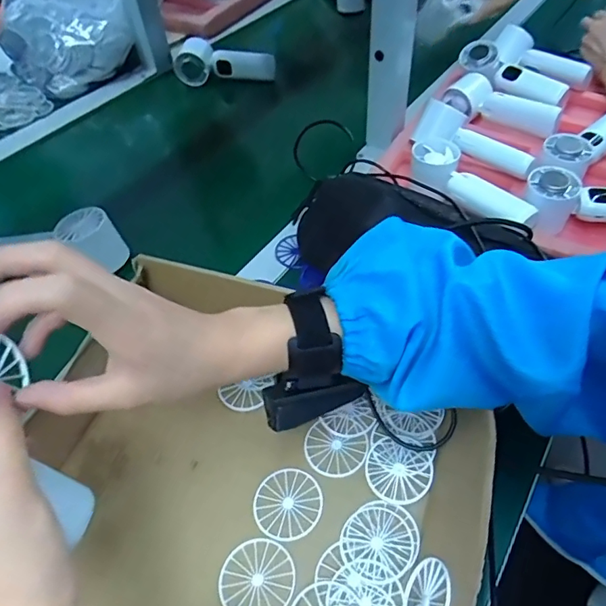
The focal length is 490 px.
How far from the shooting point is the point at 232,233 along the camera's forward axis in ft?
3.339

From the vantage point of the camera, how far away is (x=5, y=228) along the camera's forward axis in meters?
0.841

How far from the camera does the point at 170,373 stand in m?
0.286

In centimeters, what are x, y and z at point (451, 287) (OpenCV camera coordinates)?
(9.2, -0.9, 29.4)

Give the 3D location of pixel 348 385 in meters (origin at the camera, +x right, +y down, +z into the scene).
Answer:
(0.033, 0.059, 0.348)

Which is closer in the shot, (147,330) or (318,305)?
(147,330)

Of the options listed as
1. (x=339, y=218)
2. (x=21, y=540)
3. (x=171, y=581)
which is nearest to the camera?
(x=21, y=540)

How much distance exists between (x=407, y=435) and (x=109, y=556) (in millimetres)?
234

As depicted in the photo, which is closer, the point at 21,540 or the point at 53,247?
the point at 21,540

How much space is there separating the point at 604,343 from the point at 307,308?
0.605 feet

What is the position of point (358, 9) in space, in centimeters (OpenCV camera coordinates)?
(11.0, -57.6, 94.7)

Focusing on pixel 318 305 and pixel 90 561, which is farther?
pixel 90 561

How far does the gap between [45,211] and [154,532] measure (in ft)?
2.149

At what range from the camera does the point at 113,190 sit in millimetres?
899

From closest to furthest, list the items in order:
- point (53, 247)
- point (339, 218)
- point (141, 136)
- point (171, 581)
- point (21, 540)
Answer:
point (21, 540)
point (53, 247)
point (171, 581)
point (339, 218)
point (141, 136)

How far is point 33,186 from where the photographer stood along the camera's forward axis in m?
0.828

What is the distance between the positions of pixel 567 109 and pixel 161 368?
2.283ft

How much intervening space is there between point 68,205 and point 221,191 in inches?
10.87

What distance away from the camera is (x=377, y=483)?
0.369 m

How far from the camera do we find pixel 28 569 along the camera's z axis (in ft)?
0.735

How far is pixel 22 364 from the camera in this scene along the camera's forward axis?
0.949 ft

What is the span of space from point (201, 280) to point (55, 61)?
57.4 centimetres

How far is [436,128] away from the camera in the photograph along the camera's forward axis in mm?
617
